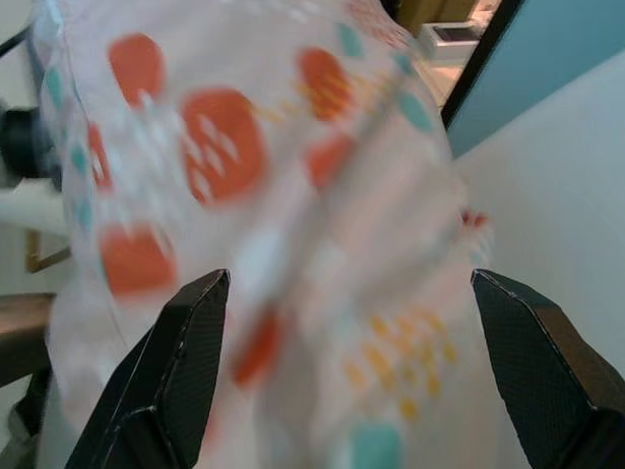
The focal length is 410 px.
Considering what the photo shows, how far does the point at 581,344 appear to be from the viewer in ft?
0.254

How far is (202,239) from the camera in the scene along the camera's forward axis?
0.519ft

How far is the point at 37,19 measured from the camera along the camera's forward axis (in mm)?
188

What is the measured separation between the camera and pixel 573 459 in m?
0.074

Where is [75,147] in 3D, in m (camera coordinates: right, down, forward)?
(-0.100, -0.037, 0.174)

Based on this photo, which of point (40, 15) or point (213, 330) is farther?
point (40, 15)

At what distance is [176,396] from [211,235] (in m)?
0.089

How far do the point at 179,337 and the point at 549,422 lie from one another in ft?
0.237

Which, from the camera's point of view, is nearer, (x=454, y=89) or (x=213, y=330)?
(x=213, y=330)

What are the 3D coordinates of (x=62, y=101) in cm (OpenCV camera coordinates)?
(-10.8, -5.7, 17.7)

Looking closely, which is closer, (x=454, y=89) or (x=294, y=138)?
(x=294, y=138)

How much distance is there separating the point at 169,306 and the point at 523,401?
78 mm

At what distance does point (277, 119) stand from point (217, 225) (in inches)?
2.26

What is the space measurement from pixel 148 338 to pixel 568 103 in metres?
0.342

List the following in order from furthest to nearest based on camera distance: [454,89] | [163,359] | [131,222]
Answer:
[454,89] > [131,222] > [163,359]

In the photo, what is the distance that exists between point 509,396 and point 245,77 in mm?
162

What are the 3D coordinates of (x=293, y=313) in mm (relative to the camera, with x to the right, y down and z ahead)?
(-8, 32, 166)

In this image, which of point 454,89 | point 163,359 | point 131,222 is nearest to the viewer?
point 163,359

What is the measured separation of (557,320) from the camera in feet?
0.271

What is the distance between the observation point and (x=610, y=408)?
67mm

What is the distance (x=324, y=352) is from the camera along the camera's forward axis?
161 mm

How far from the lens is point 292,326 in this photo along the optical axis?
16.4 centimetres

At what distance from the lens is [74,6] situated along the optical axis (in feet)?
0.588
